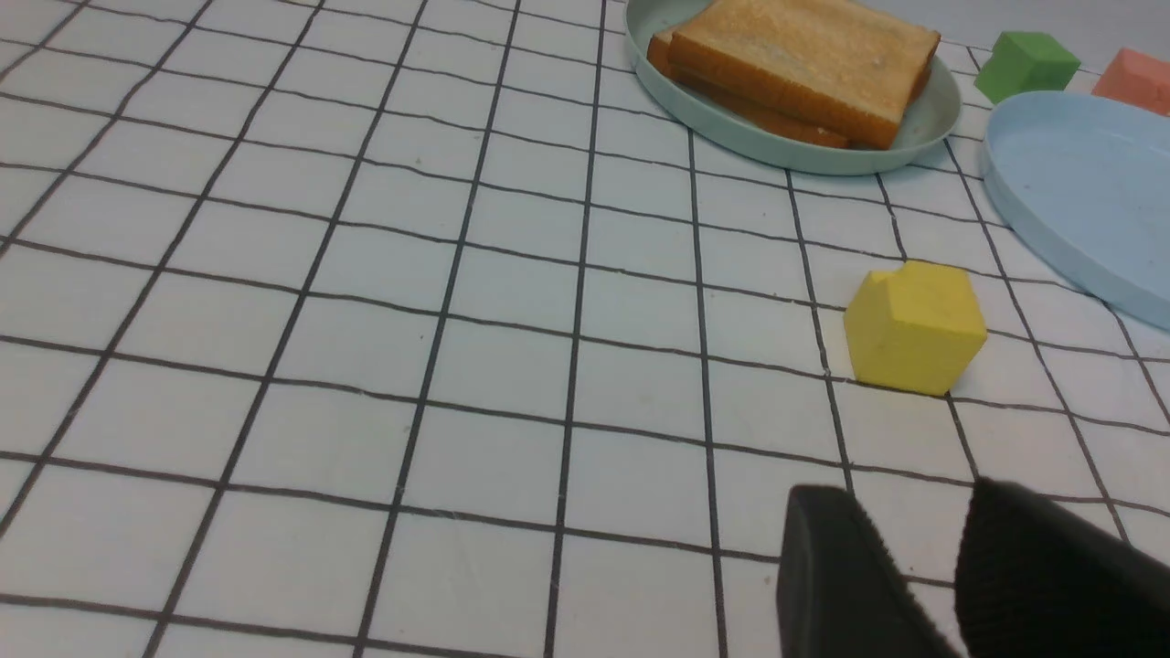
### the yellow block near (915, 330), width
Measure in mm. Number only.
53

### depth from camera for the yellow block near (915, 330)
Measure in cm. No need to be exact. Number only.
29

